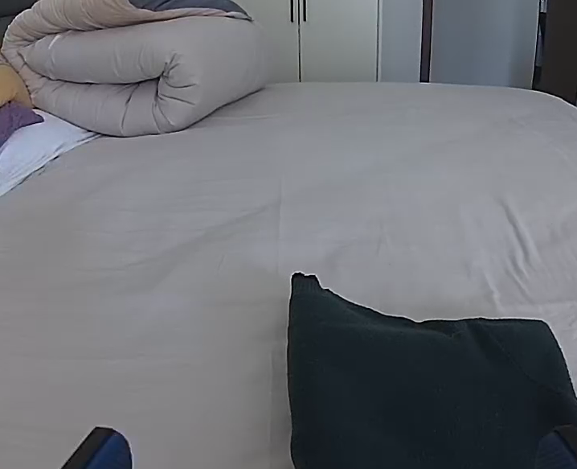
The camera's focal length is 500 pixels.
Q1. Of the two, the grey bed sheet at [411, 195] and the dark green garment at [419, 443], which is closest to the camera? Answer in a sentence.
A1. Comparing the grey bed sheet at [411, 195] and the dark green garment at [419, 443], the smaller distance from the camera belongs to the dark green garment.

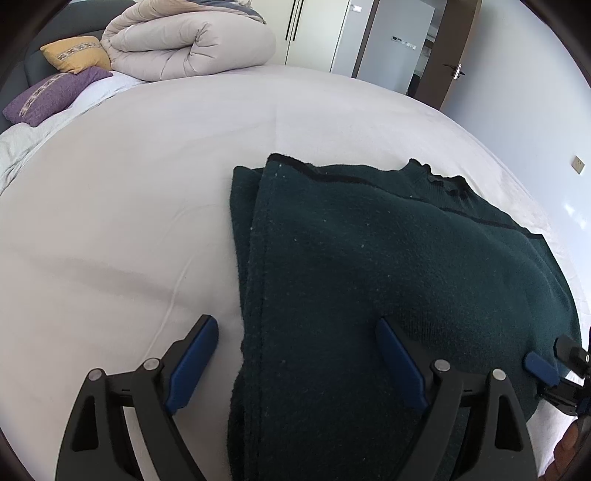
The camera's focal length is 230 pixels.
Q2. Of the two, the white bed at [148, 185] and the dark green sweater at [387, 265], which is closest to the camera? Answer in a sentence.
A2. Comparing the white bed at [148, 185] and the dark green sweater at [387, 265], the smaller distance from the camera belongs to the dark green sweater.

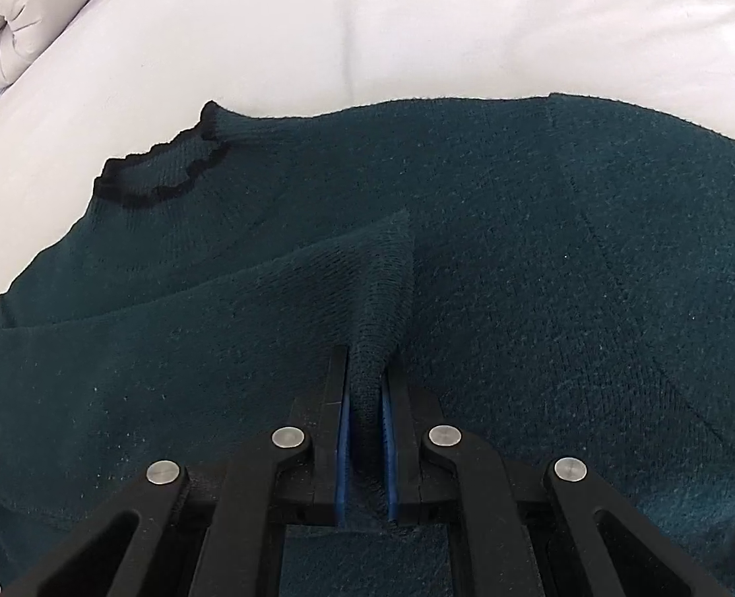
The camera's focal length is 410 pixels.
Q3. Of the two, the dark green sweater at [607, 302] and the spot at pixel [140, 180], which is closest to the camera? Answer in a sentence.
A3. Comparing the dark green sweater at [607, 302] and the spot at pixel [140, 180], the smaller distance from the camera belongs to the dark green sweater at [607, 302].

